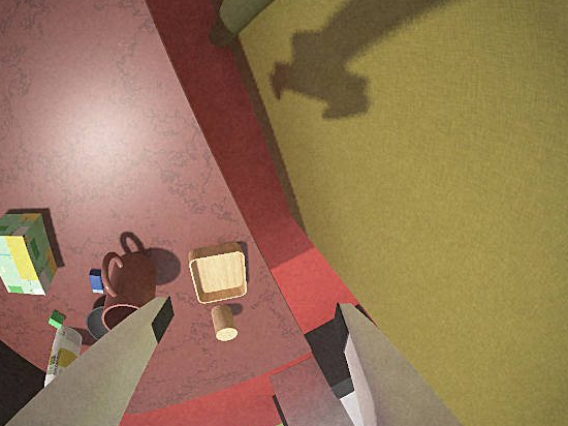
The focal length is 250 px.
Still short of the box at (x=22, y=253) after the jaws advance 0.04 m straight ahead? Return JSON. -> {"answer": true}
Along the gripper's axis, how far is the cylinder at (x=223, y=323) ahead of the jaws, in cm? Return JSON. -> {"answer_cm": 24.9}
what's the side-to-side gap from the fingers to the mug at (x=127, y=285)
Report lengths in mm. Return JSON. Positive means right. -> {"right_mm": -182}
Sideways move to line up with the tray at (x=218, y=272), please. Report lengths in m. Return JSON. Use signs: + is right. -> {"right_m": -0.086}
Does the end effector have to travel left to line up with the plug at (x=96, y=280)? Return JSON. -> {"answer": true}
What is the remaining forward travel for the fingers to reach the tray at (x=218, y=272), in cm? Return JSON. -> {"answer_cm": 27.1}
